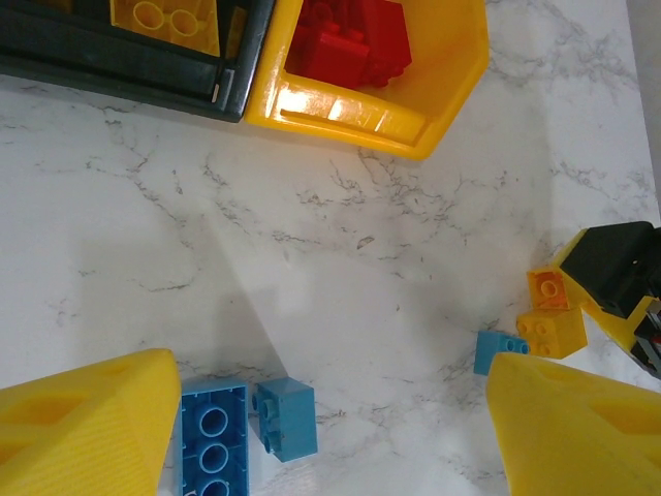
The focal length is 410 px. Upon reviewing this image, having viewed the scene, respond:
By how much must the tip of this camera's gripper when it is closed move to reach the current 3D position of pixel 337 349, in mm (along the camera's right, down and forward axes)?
(4, 33, 149)

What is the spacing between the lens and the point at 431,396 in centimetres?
27.5

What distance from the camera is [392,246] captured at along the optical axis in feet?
0.895

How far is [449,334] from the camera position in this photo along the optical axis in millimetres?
289

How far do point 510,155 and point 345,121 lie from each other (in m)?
0.192

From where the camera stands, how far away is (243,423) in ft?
0.627

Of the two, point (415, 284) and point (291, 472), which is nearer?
point (291, 472)

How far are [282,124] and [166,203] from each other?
72 millimetres

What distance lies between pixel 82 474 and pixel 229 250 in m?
0.162

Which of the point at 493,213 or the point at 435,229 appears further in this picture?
the point at 493,213

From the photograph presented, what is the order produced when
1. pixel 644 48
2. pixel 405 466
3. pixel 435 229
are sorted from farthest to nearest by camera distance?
pixel 644 48 → pixel 435 229 → pixel 405 466

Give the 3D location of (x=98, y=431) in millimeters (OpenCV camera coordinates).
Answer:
(-38, 30, 65)

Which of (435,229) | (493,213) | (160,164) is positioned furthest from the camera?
(493,213)

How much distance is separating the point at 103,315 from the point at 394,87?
0.218 m

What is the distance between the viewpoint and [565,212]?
0.374 meters

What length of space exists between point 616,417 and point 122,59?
19.9 cm

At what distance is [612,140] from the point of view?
0.432 m

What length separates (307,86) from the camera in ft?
0.651

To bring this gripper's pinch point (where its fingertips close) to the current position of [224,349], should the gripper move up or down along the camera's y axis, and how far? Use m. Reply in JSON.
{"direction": "down", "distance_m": 0.025}

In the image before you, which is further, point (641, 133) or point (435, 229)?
point (641, 133)

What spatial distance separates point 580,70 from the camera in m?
0.415

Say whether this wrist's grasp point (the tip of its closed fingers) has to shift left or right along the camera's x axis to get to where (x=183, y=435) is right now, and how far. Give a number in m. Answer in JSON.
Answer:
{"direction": "left", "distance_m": 0.067}

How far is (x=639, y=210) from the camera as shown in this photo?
1.457 feet

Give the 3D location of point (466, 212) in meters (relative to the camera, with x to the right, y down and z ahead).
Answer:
(0.105, -0.026, 0.310)

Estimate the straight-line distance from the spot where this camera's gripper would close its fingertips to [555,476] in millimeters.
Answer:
47

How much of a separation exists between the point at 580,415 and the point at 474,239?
0.853 feet

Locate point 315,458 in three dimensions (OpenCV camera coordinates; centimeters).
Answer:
(-0.8, 12.1, 23.0)
